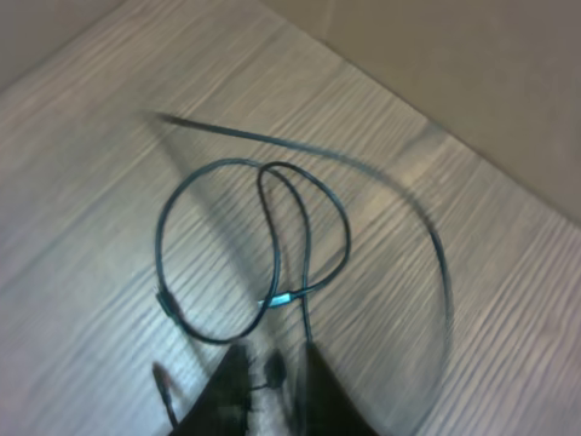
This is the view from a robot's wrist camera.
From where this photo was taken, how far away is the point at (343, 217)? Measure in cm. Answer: 40.8 cm
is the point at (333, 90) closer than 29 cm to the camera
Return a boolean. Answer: false
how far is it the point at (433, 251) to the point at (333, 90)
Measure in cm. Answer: 21.3 cm
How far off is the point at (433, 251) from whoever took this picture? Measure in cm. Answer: 40.4 cm
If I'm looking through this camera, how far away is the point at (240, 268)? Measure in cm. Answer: 38.2 cm
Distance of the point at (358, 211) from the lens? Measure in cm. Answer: 41.1 cm
